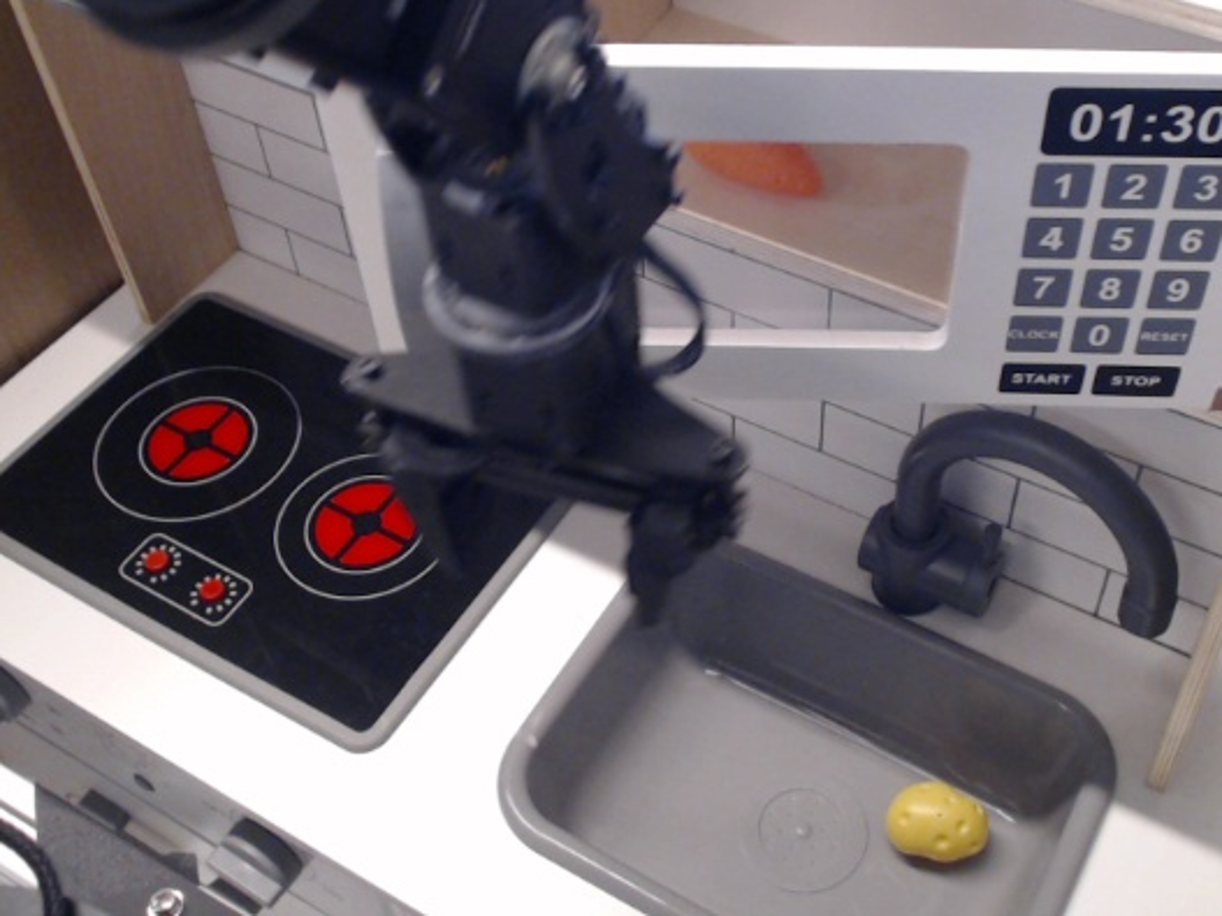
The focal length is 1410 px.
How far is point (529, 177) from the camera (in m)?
0.282
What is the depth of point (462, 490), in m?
0.386
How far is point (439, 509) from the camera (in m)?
0.374
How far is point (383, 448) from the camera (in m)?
0.357
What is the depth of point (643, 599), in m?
0.366
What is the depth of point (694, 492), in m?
0.341
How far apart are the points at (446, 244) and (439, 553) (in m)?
0.123
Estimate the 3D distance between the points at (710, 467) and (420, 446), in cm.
7.9
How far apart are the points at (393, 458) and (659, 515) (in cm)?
7.1
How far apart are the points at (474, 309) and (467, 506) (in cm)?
10.3
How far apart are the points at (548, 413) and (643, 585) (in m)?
0.061
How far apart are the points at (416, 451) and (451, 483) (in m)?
0.022
